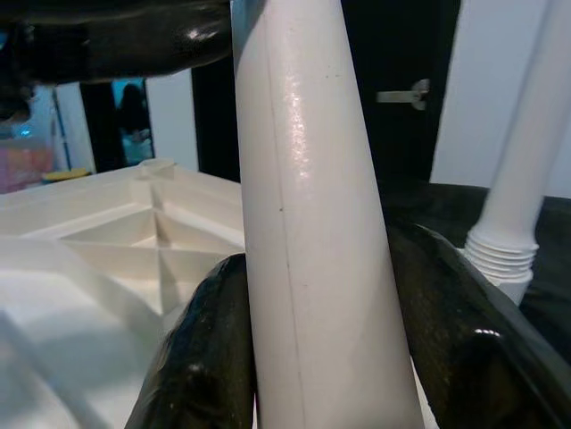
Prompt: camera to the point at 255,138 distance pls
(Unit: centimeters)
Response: 8.4 centimeters

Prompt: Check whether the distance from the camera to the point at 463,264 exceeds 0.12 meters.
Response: No

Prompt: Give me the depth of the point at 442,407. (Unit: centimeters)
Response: 6.2 centimeters

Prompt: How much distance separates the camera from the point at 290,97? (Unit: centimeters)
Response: 8.4 centimeters

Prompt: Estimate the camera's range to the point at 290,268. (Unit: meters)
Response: 0.073 meters

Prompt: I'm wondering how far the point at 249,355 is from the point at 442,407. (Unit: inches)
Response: 1.4 inches

